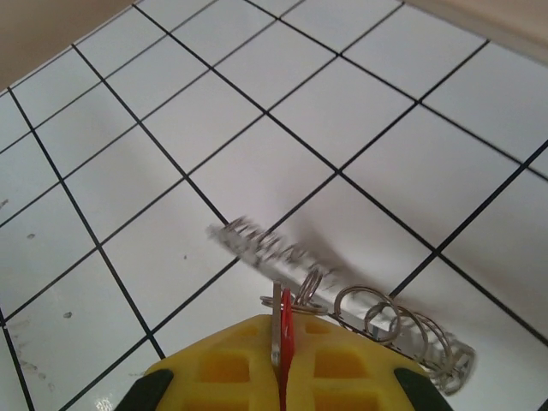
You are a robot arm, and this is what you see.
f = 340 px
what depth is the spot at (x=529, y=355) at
20.6 cm.
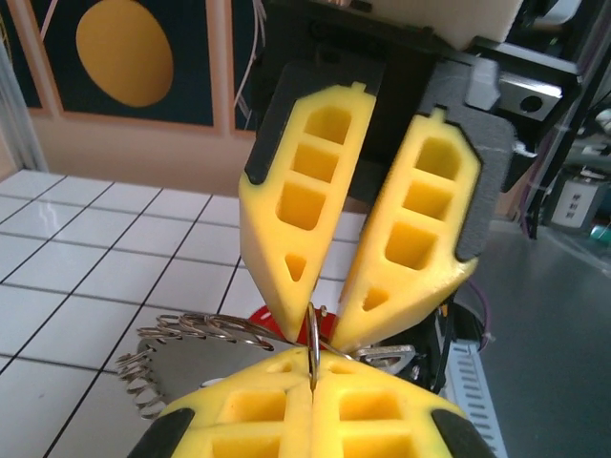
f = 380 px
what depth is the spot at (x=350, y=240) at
64.3 cm.
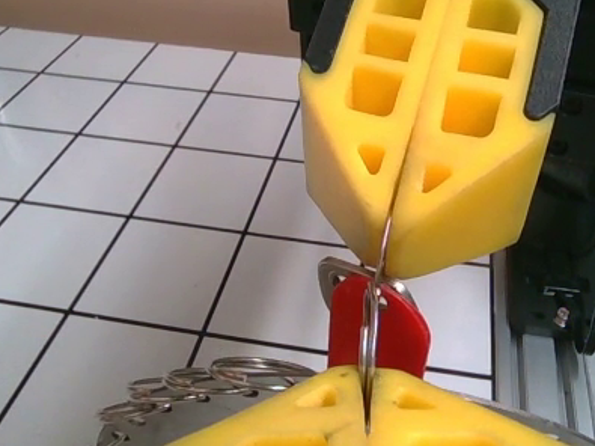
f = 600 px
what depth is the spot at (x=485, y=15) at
12.2 cm.
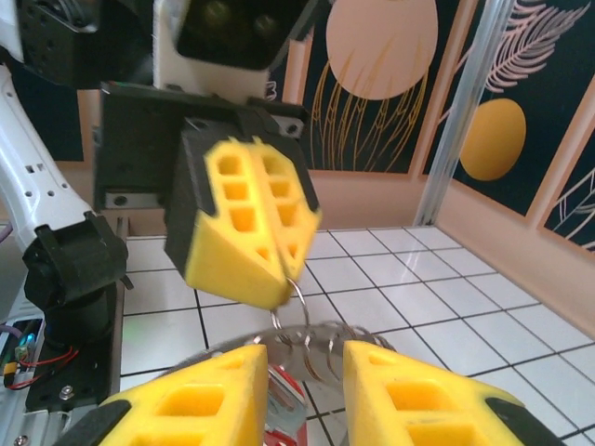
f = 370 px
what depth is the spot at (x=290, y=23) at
13.8 cm.
